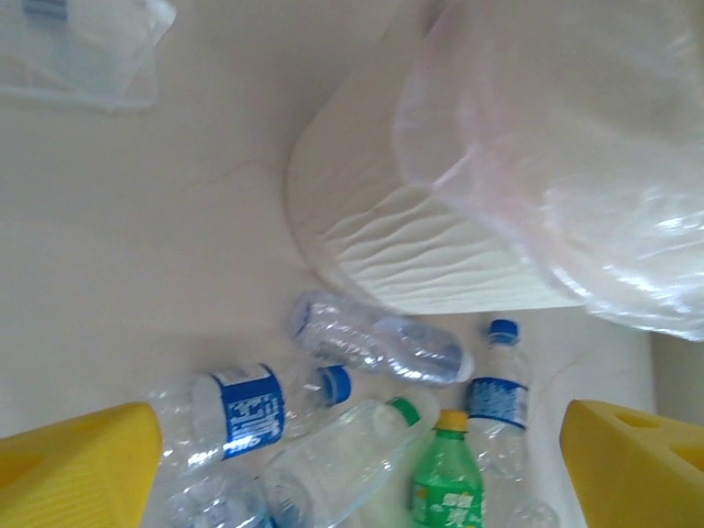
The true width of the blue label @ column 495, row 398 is 3.9 cm.
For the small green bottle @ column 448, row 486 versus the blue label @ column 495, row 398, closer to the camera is the small green bottle.
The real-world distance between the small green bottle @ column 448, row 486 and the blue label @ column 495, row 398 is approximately 9.9 cm.
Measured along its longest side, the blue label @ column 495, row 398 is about 5.5 cm.
